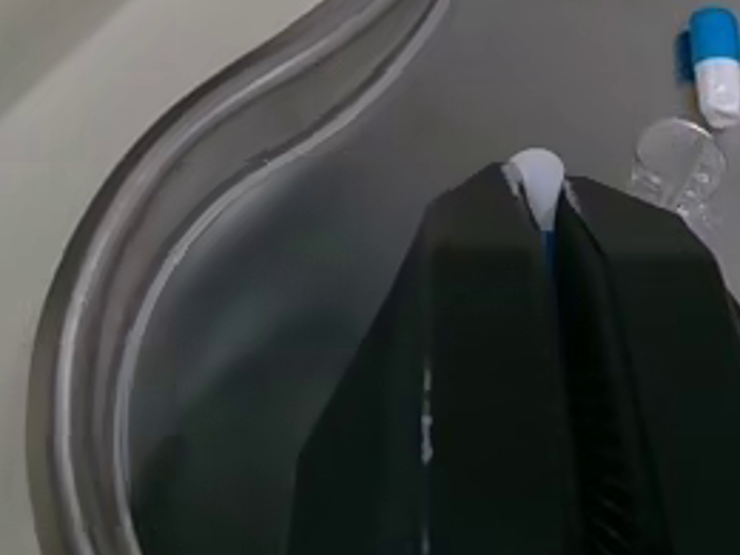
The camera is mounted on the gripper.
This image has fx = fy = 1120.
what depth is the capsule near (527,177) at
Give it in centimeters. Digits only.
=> 9.3
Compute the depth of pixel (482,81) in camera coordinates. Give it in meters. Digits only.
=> 0.165
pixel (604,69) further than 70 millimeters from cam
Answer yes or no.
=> Yes
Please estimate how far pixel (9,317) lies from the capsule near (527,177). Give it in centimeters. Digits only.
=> 8.0
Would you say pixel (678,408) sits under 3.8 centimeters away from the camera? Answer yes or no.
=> No
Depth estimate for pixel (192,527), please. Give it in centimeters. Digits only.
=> 14.1
